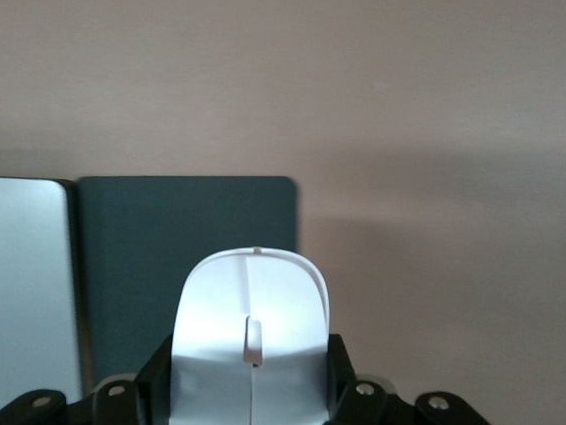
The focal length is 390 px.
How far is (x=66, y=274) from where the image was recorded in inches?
10.72

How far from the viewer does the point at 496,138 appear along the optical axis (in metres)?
0.253

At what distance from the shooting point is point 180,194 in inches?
10.66

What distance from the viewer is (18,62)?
0.863 feet

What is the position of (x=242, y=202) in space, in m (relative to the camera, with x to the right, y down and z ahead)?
(-0.028, -0.007, 0.269)

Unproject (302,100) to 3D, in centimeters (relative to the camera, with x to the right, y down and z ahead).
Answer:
(1.3, -7.4, 25.7)

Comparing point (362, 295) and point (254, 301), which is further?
point (362, 295)

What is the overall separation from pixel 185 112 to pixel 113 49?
6.3cm

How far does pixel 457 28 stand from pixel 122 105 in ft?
0.734

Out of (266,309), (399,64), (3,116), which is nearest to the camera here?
(266,309)

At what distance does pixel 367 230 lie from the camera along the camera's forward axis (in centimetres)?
26.8

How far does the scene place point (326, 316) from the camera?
0.142m

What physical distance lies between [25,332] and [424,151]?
0.315m

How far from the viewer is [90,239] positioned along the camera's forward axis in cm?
28.0

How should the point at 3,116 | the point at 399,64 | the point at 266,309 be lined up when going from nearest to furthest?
the point at 266,309 < the point at 399,64 < the point at 3,116

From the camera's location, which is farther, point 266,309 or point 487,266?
point 487,266

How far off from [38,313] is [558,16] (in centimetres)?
40.1

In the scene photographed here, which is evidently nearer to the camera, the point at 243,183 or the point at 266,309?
the point at 266,309

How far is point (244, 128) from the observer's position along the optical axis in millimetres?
262

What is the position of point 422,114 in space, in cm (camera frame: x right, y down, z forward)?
(9.1, -6.4, 25.4)

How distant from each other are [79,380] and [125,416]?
23.8 centimetres

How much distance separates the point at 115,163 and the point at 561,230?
309 millimetres

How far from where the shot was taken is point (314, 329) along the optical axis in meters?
0.137
